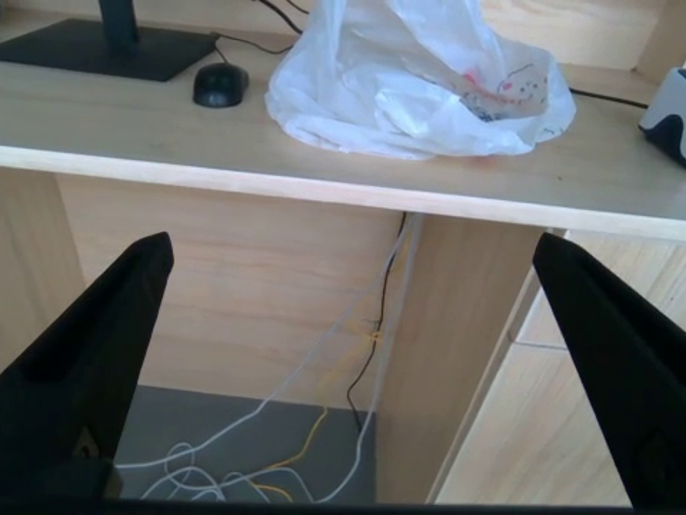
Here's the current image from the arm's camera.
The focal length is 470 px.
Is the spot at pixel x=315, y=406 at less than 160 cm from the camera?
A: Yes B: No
A
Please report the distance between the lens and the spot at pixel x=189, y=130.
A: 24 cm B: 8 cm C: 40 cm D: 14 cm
C
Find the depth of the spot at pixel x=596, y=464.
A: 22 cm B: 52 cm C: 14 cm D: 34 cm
B
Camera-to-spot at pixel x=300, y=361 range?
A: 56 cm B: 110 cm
B
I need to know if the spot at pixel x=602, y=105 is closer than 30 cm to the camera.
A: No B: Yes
A
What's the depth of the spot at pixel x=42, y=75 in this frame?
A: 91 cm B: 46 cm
B
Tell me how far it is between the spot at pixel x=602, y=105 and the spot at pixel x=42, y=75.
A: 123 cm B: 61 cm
B
